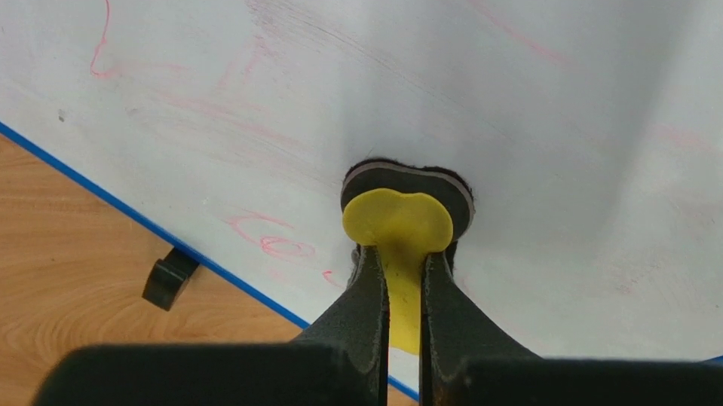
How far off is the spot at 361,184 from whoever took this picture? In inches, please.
5.3 inches, roughly.
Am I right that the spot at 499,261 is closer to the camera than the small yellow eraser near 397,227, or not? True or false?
False.
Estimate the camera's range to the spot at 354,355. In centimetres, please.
Somewhere near 7.4 centimetres.
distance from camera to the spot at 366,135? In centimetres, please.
Roughly 14.2 centimetres.
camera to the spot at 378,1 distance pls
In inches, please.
4.7 inches.
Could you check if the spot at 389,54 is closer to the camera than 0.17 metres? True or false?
True.
